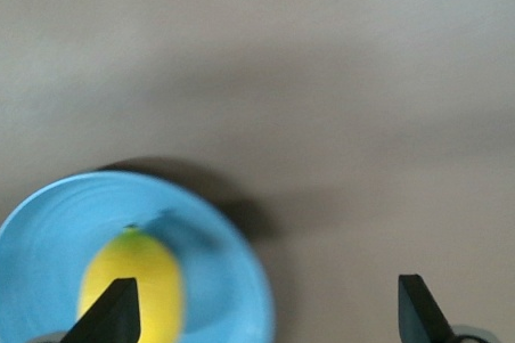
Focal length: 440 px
The camera sees the blue plate at column 45, row 227 at a depth of 12.3 inches.
In the photo, the blue plate at column 45, row 227 is found to the left of the gripper.
